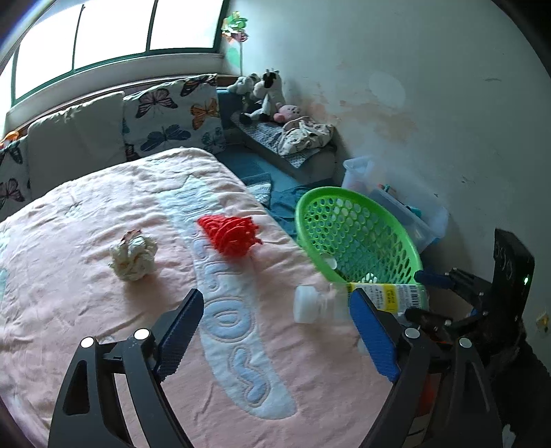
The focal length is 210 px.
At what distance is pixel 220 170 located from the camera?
41.6 cm

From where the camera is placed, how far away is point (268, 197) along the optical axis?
0.857m

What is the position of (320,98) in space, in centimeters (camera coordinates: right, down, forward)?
(25.0, -74.6, 97.4)

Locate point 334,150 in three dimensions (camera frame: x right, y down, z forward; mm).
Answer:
(315, -446, 1026)

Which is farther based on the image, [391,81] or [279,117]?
[279,117]

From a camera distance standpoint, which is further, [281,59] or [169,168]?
[281,59]

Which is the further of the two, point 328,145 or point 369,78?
point 328,145

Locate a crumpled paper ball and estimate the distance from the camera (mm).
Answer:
[133, 257], 194 mm

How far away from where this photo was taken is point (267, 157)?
113.9 centimetres

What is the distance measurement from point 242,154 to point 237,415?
1.213 meters

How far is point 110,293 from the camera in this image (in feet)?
0.625

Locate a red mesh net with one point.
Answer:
(232, 232)

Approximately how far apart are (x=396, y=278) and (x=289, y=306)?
0.912 feet

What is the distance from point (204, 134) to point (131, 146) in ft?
1.337

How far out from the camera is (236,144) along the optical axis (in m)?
1.253

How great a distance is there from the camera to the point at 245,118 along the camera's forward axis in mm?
1131

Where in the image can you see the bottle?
(336, 304)

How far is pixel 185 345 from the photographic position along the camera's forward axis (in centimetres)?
8.3

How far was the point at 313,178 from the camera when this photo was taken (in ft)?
3.328

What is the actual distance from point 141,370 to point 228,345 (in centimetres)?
15.7
